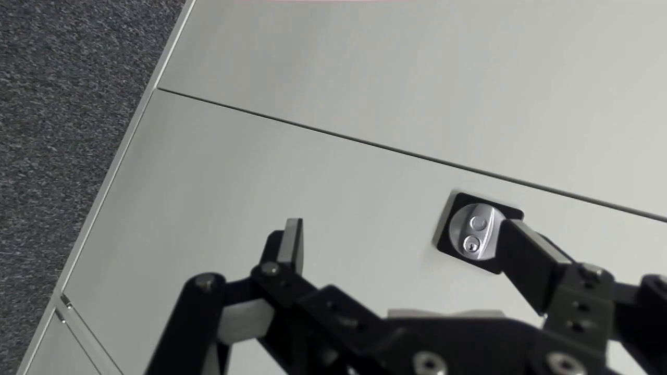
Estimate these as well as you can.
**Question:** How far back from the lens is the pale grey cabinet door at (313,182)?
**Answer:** Approx. 63.8 centimetres

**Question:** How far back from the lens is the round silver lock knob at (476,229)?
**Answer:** Approx. 45.8 centimetres

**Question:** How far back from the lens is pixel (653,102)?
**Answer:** Approx. 41.2 centimetres

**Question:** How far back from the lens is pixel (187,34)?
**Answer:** Approx. 101.2 centimetres

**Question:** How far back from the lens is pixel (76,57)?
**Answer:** Approx. 89.7 centimetres

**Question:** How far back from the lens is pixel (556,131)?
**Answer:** Approx. 45.7 centimetres

